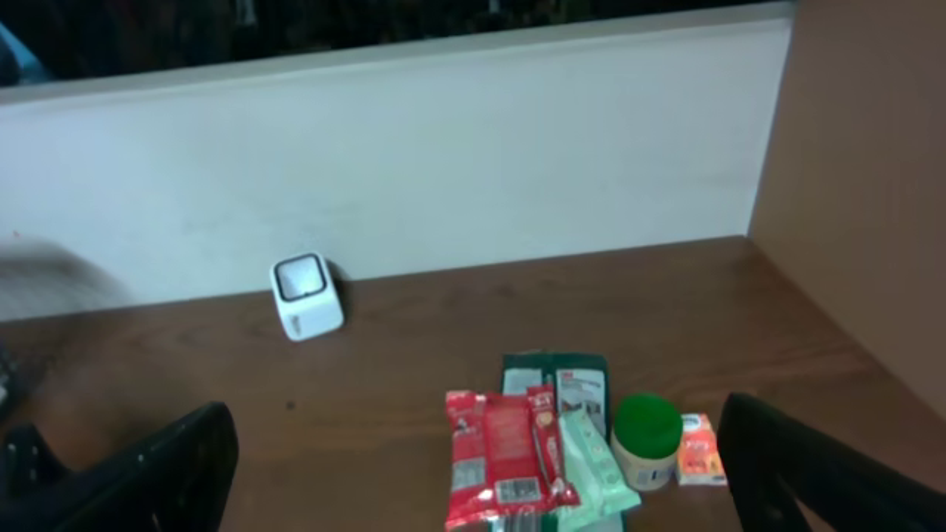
Q: If the white barcode scanner at pixel (303, 287) were slid straight up to the top edge of the photo, would it still be in the left half?
A: yes
Q: If the white barcode scanner at pixel (303, 287)'s image x-coordinate (increasing rightward) were mistakenly reported using the red snack packet at pixel (540, 393)'s, would the value be too large or too small?
A: too large
Q: If rows were numbered upward starting from the bottom edge, which of the white barcode scanner at pixel (303, 287) or the red snack packet at pixel (540, 393) would be in a lower-numbered row?
A: the red snack packet
